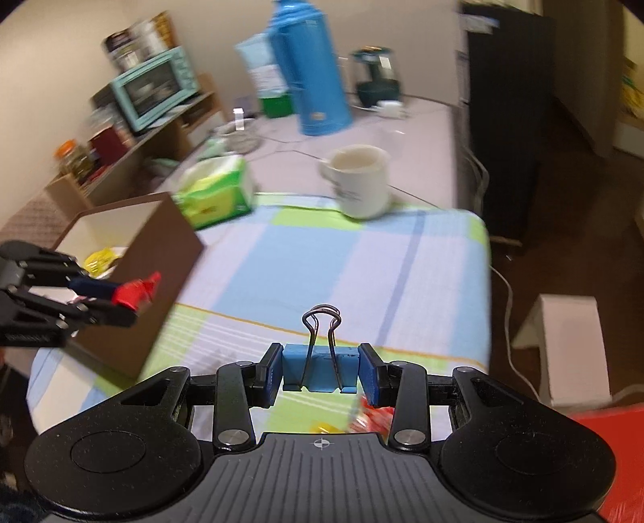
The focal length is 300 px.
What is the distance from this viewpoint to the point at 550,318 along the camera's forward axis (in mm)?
658

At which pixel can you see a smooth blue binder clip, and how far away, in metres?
(320, 368), 0.125 metres

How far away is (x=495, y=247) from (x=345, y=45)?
3.554 ft

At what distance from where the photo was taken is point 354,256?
0.375 metres

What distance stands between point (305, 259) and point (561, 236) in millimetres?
1444

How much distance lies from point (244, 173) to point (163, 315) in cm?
27.4

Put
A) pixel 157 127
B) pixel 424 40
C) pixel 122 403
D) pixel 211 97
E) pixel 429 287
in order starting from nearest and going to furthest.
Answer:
pixel 122 403 < pixel 429 287 < pixel 424 40 < pixel 157 127 < pixel 211 97

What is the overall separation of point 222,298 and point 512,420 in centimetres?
37.6

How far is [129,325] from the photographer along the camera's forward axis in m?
0.179

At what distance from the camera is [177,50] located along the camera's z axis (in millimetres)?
1058

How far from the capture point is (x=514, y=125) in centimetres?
71.8

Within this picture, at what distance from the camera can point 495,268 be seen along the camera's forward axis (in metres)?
1.134

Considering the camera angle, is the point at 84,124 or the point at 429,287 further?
the point at 84,124

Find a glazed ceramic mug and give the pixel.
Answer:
(360, 187)

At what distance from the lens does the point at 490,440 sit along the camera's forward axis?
0.167 ft

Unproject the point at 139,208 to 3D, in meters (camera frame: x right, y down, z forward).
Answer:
(-0.301, -0.116, 0.433)

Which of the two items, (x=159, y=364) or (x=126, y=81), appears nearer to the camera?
(x=159, y=364)

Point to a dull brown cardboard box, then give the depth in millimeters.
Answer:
(161, 258), 375 millimeters

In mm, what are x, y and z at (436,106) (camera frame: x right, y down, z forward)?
(304, -444, 649)

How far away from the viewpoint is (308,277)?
37.4 centimetres
